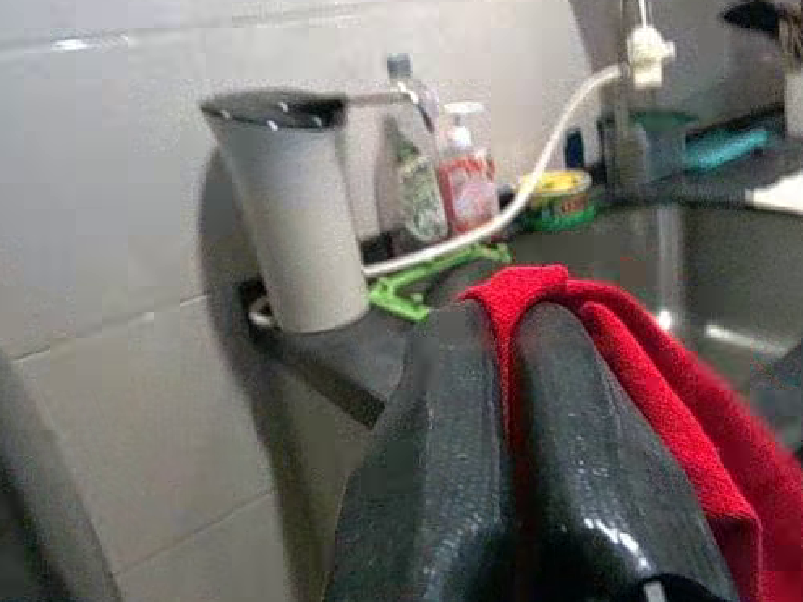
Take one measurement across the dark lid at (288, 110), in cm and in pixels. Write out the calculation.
Real size ≈ 14.1 cm
Edge pixels: (201, 110), (345, 110)
Apparent size = 345 - 201 = 144 px
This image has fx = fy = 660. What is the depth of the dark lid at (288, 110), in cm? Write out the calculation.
Depth = focal length * real size / apparent size = 660 * 14.1 / 144 = 64.6 cm
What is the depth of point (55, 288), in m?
0.654
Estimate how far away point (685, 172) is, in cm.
106.9
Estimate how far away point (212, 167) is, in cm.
73.1
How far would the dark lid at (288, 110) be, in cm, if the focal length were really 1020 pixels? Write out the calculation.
Depth = focal length * real size / apparent size = 1020 * 14.1 / 144 = 99.9 cm
